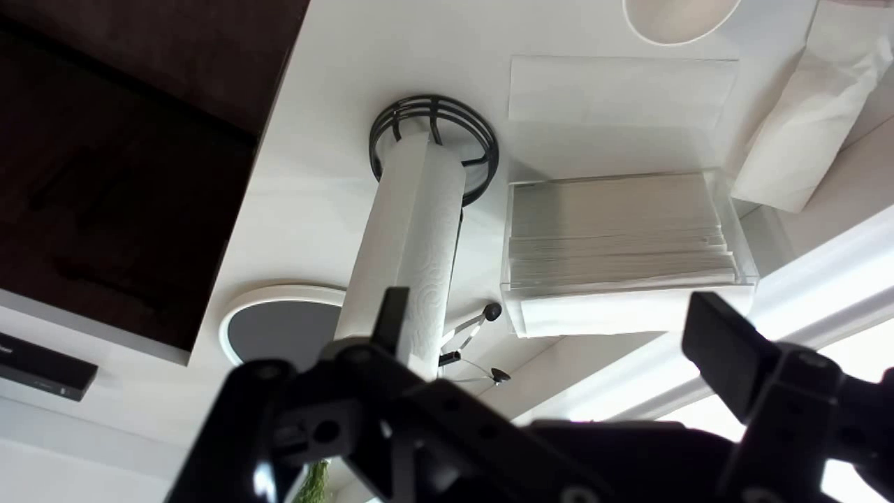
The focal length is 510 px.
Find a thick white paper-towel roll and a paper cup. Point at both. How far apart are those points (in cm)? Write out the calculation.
Thick white paper-towel roll: pixel (408, 246), depth ≈ 47.4 cm
Paper cup: pixel (668, 22), depth ≈ 41.7 cm
Difference across the image ≈ 28.3 cm
Depth difference = 47.4 - 41.7 = 5.7 cm
Distance = √(difference across the image² + depth difference²) = √(28.3² + 5.7²) = 28.9 cm
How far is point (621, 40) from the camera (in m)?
0.52
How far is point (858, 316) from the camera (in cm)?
60.4
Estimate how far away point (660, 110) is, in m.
0.58
